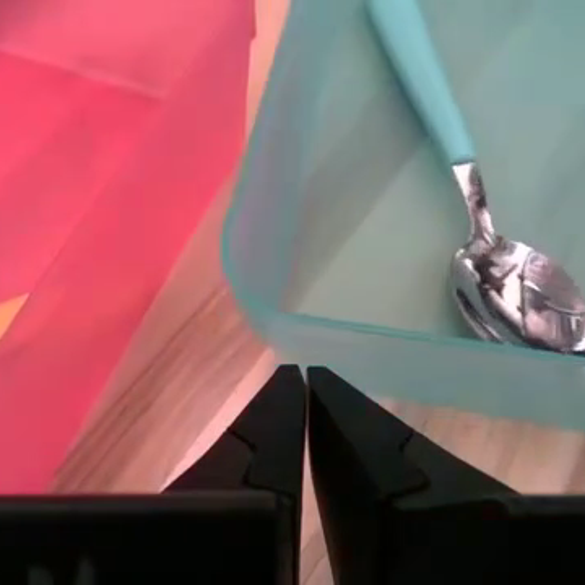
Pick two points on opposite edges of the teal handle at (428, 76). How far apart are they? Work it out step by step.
Physical span ≈ 1.6 cm
Edges: (403, 87), (443, 71)
Span in the image = sqrt((443 - 403)^2 + (87 - 71)^2) = 43 px
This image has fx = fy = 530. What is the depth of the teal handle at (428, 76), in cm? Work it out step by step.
Depth = focal length * physical span / span in the image = 530 * 1.6 / 43 = 19.7 cm
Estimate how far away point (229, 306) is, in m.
0.181
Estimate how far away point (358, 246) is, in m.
0.187
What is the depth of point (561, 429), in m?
0.157
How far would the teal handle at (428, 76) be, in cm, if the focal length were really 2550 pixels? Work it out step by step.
Depth = focal length * physical span / span in the image = 2550 * 1.6 / 43 = 94.9 cm
